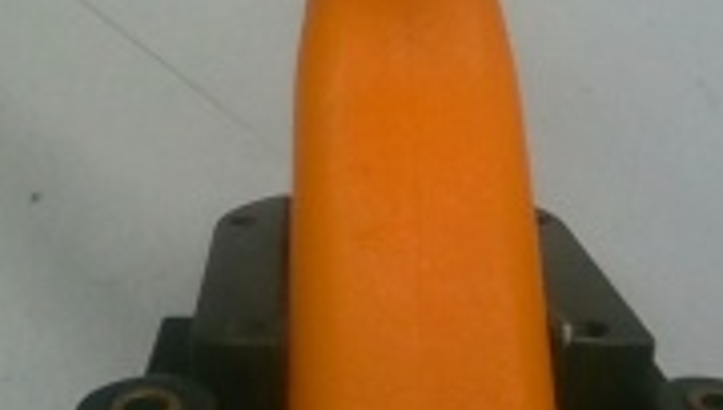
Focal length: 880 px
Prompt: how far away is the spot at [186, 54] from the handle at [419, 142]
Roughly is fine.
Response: 6 in.

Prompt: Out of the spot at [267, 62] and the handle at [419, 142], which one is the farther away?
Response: The spot at [267, 62].

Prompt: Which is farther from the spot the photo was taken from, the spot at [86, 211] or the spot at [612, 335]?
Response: The spot at [86, 211].

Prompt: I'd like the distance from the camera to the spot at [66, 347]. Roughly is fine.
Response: 7 in.

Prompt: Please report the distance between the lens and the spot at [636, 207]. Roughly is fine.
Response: 8 in.

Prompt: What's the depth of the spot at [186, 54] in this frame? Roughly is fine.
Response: 9 in.

